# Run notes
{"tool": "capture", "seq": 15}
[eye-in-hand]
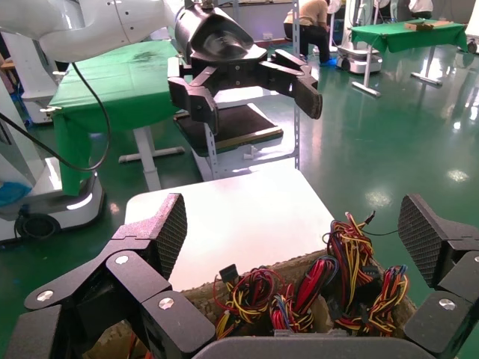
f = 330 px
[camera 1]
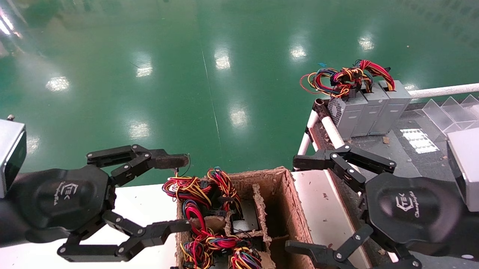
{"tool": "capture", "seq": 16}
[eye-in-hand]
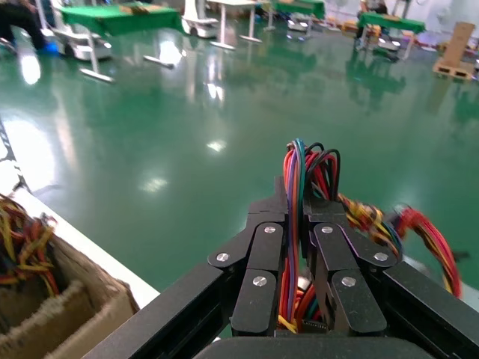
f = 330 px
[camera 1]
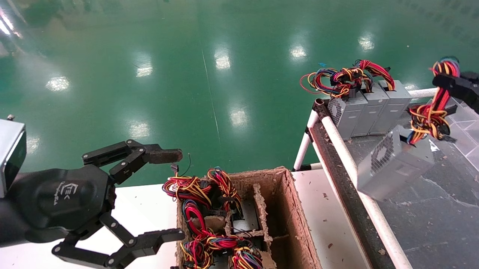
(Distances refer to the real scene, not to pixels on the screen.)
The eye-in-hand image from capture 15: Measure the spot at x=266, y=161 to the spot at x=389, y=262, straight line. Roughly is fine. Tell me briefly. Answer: Straight line: 0.8 m.
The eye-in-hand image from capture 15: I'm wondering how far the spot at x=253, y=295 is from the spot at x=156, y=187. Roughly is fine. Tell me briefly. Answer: approx 1.3 m
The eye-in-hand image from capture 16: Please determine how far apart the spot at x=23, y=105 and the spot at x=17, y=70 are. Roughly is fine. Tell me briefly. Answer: Roughly 1.0 m in a straight line.
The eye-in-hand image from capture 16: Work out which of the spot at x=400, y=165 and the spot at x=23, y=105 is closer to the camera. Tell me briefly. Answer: The closer one is the spot at x=400, y=165.
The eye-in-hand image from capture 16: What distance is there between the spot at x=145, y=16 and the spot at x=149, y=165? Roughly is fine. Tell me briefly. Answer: Just about 2.1 m.
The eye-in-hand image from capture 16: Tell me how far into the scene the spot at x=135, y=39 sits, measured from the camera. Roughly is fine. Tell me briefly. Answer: Looks like 5.7 m.
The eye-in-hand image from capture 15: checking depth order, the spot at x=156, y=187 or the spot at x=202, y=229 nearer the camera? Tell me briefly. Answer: The nearer one is the spot at x=202, y=229.
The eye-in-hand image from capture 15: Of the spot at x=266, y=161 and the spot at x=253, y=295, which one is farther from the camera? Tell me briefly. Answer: The spot at x=266, y=161, it's more distant.
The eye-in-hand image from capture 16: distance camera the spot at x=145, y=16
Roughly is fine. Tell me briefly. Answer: Estimated at 3.6 m.
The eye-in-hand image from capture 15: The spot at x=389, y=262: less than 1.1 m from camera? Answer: No
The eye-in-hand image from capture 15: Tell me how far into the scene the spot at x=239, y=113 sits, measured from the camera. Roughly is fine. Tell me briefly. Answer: 2.2 m, roughly.
